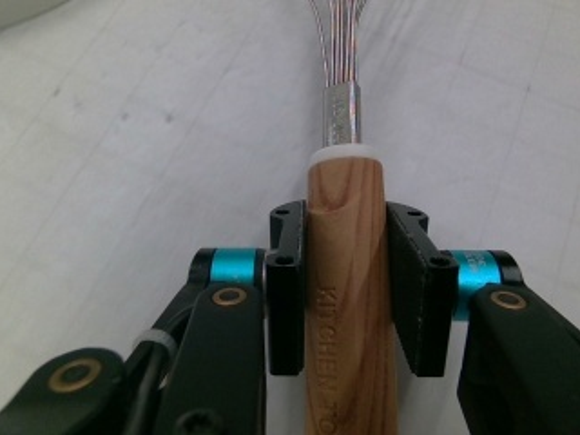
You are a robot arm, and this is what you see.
(1) Estimate how far from the lens the point at (222,98) is. (in m)
Solution: I'd say 0.131 m.
(2) Estimate how far from the lens the point at (303,292) is. (in m)
Solution: I'd say 0.075 m.
(3) Estimate how far from the lens the point at (227,290) is. (in m)
Solution: I'd say 0.068 m.
(4) Estimate how far from the lens the point at (526,176) is. (in m)
Solution: I'd say 0.120 m.
